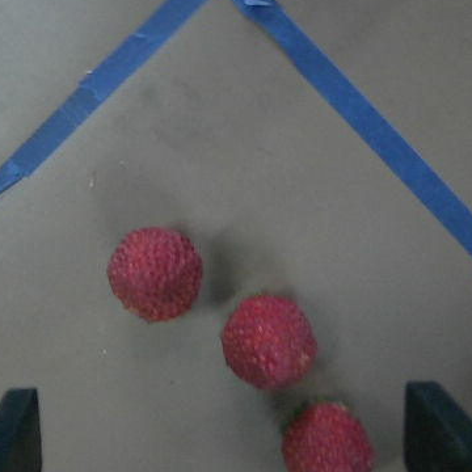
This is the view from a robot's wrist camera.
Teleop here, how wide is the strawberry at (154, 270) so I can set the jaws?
31 millimetres.
